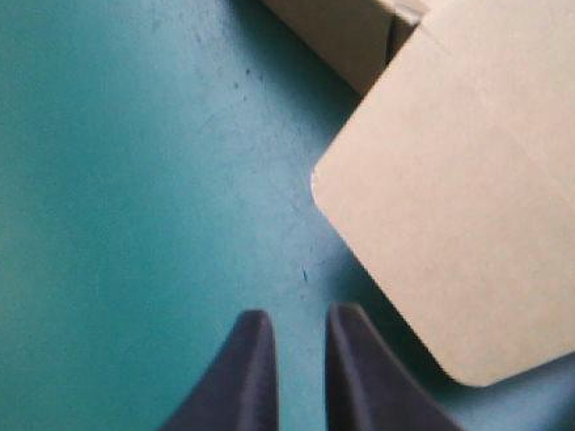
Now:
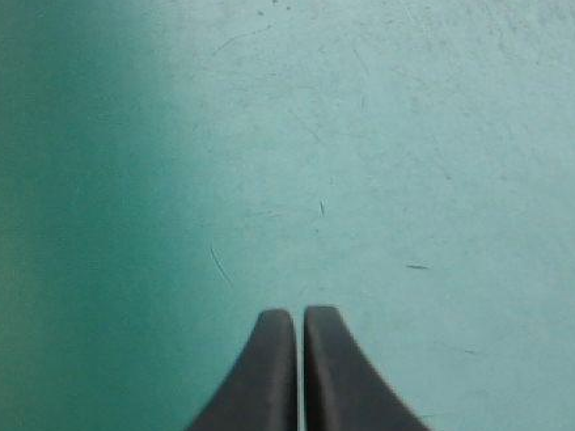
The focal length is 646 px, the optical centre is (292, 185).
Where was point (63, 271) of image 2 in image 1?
[97, 356]
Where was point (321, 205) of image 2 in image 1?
[302, 276]
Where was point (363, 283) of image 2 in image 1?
hidden
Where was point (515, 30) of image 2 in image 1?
hidden
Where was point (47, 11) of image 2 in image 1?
[46, 100]
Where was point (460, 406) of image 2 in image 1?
out of view
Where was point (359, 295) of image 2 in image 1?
hidden
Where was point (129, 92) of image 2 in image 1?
[129, 179]
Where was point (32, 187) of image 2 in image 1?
[60, 281]
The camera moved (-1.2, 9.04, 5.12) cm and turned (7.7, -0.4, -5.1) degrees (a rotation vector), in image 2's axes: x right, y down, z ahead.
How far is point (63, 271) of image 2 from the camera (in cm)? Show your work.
In image 1: (97, 356)
Lens distortion: small
Corrected for the turn = (97, 356) rotated by (-7.7, 0.4, 5.1) degrees = (74, 433)
Shift in y = 433 - 271 = 162 px
Pixels from centre = 433 - 185 = 248 px
Depth = (focal length * move down - pixels from centre * move ahead) / shift = (646 * 9.04 - 248 * 5.12) / 162 = (5839.84 - 1269.76) / 162 = 4570.08 / 162 = 28.2 cm
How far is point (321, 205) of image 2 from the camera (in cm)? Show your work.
In image 1: (302, 276)
Lens distortion: small
Corrected for the turn = (302, 276) rotated by (-7.7, 0.4, 5.1) degrees = (295, 367)
Shift in y = 367 - 205 = 162 px
Pixels from centre = 367 - 185 = 182 px
Depth = (focal length * move down - pixels from centre * move ahead) / shift = (646 * 9.04 - 182 * 5.12) / 162 = (5839.84 - 931.84) / 162 = 4908 / 162 = 30.3 cm
